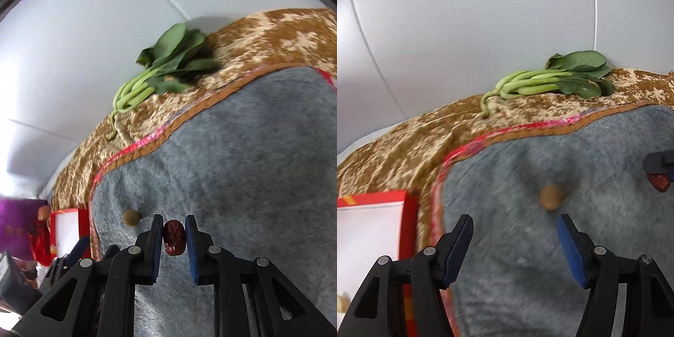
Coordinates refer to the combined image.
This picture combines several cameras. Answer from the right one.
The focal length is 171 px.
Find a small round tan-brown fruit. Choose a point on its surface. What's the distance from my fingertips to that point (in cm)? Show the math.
Where the fingertips would meet: at (514, 216), depth ~ 13.1 cm
Small round tan-brown fruit: at (551, 201), depth ~ 14.8 cm
Ahead = object depth - fingertip depth = 14.8 - 13.1 = 1.7 cm
Right of the fingertips ~ 3.3 cm
Down from the fingertips ~ -0.9 cm
Total distance = sqrt(ahead**2 + right**2 + down**2) = sqrt(1.7**2 + 3.3**2 + (-0.9)**2) = 3.8 cm
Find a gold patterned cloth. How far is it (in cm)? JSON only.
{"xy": [412, 146], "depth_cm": 22.5}
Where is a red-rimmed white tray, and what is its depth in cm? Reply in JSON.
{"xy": [405, 197], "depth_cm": 15.7}
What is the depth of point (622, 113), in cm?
19.3
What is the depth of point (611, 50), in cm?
23.4
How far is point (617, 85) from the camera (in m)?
0.254
